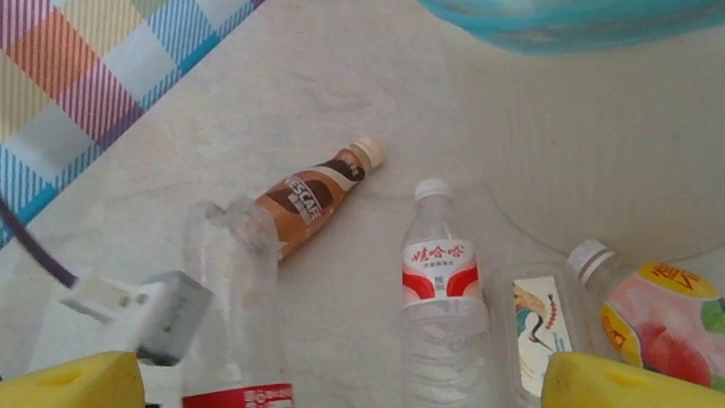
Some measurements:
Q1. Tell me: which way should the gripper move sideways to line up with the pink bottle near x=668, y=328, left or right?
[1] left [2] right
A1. 2

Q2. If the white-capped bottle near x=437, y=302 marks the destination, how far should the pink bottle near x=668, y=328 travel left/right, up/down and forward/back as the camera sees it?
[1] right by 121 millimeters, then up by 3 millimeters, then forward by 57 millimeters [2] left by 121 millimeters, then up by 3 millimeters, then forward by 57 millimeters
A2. 2

